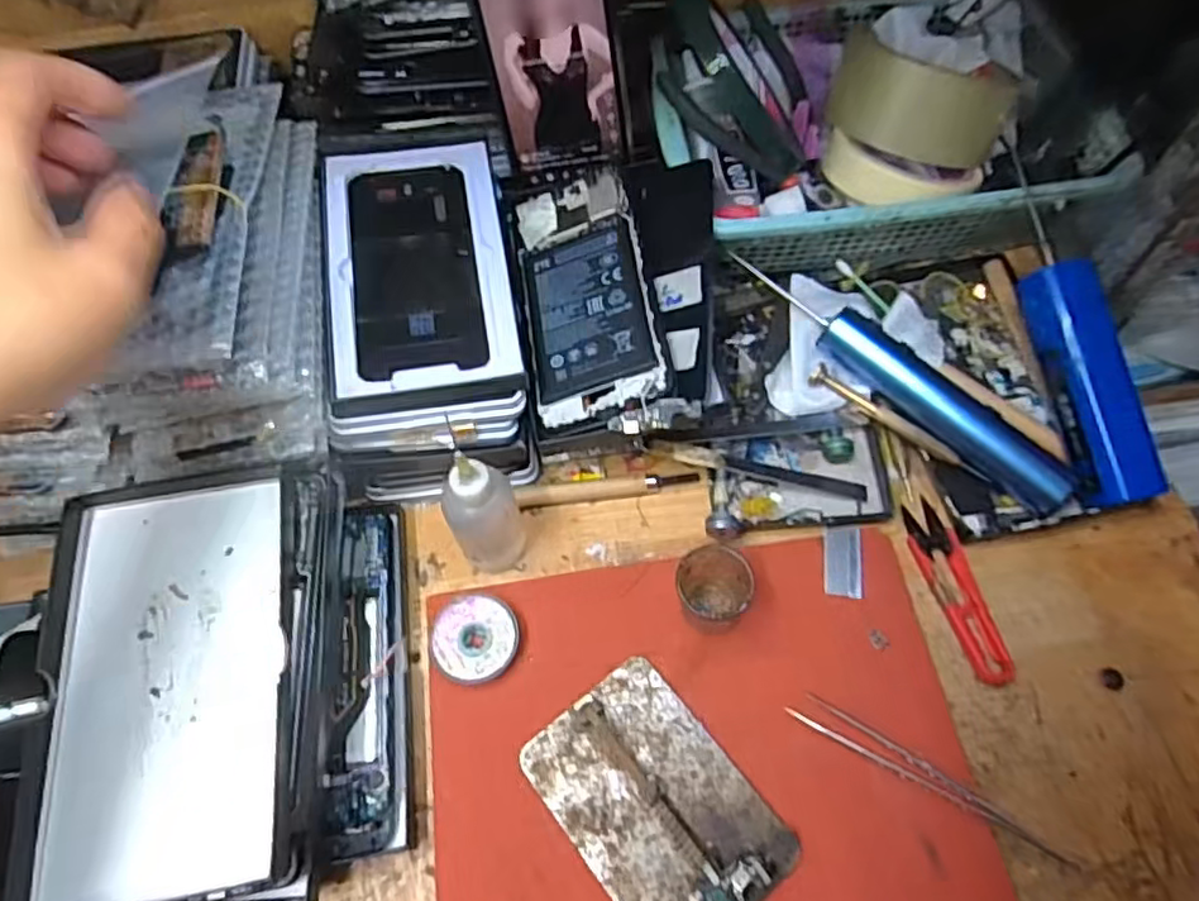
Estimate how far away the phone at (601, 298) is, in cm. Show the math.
Opposite edges: (555, 187), (608, 414)
Real size parallel to the image plane ≈ 13.0 cm
Size in pixels = √((608 - 555)² + (414 - 187)²) = 233 px
Focal length ≈ 750 px
Depth = focal length × real size / size in pixels = 750 × 13.0 / 233 = 41.8 cm
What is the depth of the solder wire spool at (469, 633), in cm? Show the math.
Opposite edges: (475, 593), (475, 685)
Real size parallel to the image plane ≈ 4.8 cm
Size in pixels = 685 - 593 = 92 px
Depth = focal length × real size / size in pixels = 750 × 4.8 / 92 = 39.1 cm
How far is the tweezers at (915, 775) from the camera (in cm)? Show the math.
Opposite edges: (798, 711), (1077, 869)
Real size parallel to the image plane ≈ 15.1 cm
Size in pixels = √((1077 - 798)² + (869 - 711)²) = 321 px
Depth = focal length × real size / size in pixels = 750 × 15.1 / 321 = 35.3 cm
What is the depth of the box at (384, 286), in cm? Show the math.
Opposite edges: (420, 146), (420, 392)
Real size parallel to the image plane ≈ 13.6 cm
Size in pixels = 392 - 146 = 246 px
Depth = focal length × real size / size in pixels = 750 × 13.6 / 246 = 41.5 cm
